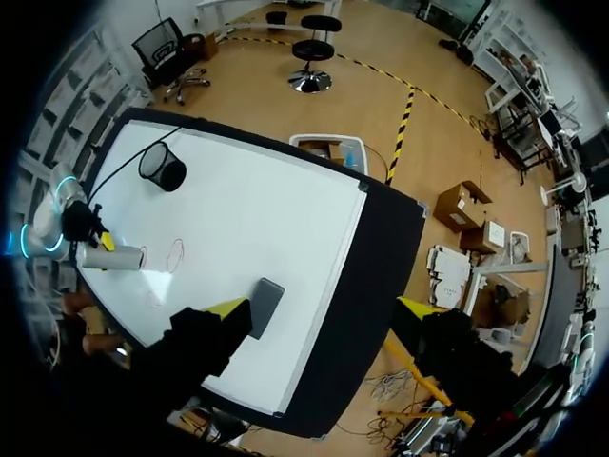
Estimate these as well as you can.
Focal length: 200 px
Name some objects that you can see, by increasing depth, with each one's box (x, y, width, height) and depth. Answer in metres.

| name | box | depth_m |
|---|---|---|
| black mesh pen holder | [139, 142, 48, 50] | 0.327 |
| cardboard box | [434, 181, 58, 51] | 0.995 |
| cardboard box | [298, 140, 46, 26] | 1.003 |
| white plastic bin | [289, 133, 79, 42] | 1.079 |

